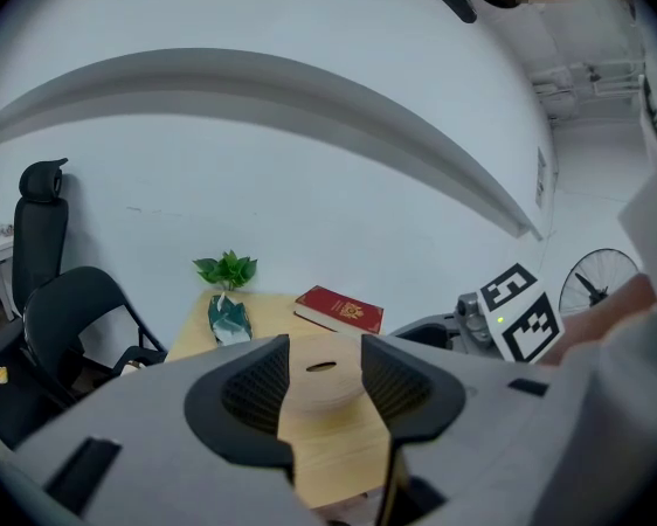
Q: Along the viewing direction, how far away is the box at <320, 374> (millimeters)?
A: 311 millimeters
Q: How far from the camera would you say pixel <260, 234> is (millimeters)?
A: 595 millimeters
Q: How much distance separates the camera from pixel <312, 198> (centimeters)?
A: 60.7 centimeters
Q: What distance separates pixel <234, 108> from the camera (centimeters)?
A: 42.5 centimeters
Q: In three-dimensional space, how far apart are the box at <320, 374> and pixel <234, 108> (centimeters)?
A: 80.2 centimeters
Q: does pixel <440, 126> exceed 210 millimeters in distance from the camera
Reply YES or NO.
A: YES
